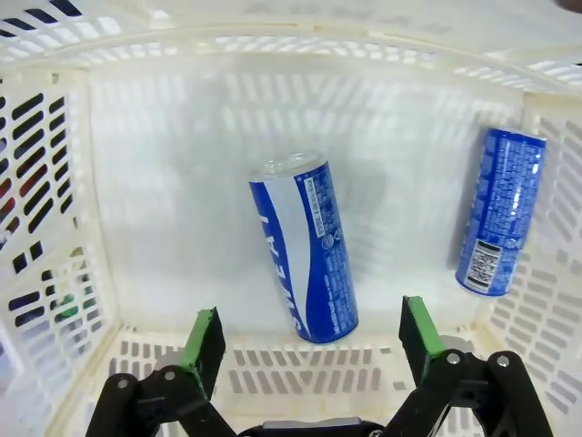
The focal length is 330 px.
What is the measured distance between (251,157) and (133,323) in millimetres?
197

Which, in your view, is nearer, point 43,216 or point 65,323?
point 43,216

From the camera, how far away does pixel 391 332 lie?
29.4 centimetres

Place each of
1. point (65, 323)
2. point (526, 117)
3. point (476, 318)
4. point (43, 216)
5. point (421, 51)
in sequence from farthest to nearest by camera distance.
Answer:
point (476, 318), point (526, 117), point (65, 323), point (43, 216), point (421, 51)

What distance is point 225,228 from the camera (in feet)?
0.832

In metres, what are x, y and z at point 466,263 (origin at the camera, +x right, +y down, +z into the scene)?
(0.142, 0.032, 0.242)

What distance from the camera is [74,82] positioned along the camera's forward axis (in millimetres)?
191

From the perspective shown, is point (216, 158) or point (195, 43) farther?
point (216, 158)

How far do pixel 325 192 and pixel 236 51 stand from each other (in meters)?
0.115

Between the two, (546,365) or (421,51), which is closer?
(421,51)

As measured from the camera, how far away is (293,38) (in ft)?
0.517

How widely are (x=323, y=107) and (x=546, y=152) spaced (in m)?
0.181

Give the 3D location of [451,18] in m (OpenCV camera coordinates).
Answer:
(0.052, -0.067, 0.084)

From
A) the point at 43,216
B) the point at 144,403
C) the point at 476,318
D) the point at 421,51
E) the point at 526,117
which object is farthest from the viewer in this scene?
the point at 476,318

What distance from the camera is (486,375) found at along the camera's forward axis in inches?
3.68

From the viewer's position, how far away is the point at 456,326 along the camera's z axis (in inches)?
11.62

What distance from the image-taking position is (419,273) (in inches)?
10.76

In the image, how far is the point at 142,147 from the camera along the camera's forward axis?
0.227 meters

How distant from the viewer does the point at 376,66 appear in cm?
21.1

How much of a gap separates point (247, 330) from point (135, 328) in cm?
11.1

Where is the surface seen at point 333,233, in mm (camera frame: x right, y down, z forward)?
(26, 6, 206)

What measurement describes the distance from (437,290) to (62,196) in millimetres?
322

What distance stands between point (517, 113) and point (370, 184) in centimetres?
14.8
